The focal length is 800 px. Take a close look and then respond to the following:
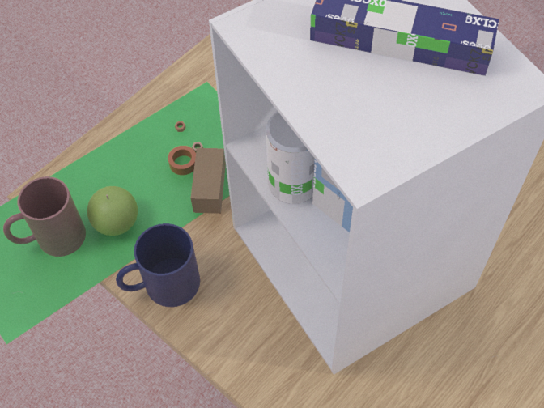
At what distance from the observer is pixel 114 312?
2194mm

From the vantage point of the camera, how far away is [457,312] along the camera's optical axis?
1195 millimetres

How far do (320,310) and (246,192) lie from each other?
208mm

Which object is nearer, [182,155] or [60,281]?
[60,281]

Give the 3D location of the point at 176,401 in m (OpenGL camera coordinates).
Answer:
(-0.245, -0.507, -2.061)

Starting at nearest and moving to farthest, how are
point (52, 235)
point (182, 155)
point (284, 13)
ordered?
1. point (284, 13)
2. point (52, 235)
3. point (182, 155)

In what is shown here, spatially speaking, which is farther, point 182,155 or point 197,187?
point 182,155

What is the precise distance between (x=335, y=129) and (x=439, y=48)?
138 millimetres

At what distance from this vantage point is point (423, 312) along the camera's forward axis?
116.3 cm

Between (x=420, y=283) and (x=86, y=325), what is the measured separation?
1346mm

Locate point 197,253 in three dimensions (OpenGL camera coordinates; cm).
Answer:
(-11.6, -7.8, -125.5)

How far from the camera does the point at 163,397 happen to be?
206.6cm

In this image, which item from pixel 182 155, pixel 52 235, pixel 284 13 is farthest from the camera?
pixel 182 155

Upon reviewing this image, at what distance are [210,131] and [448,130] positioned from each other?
0.645 metres

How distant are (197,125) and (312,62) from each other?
56.3 cm

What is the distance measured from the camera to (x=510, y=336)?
3.851ft

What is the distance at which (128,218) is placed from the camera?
1.232 metres

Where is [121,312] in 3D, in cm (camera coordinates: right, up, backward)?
(-41.3, -29.6, -219.3)

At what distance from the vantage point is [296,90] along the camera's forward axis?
2.721 feet

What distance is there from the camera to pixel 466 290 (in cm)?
120.0

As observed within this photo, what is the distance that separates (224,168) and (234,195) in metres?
0.146

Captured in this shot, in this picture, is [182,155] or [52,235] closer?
[52,235]

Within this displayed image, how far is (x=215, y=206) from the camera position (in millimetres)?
1274
